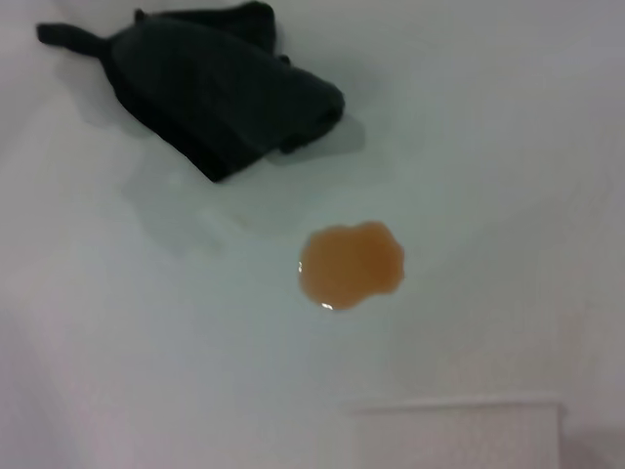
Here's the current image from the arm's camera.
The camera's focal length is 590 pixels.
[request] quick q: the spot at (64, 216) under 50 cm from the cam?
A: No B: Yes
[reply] B: Yes
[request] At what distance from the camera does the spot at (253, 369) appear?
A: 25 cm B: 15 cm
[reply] A: 25 cm
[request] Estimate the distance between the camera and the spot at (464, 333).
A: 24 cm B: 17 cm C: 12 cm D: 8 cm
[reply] A: 24 cm
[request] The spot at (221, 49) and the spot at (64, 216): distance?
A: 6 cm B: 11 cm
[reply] B: 11 cm
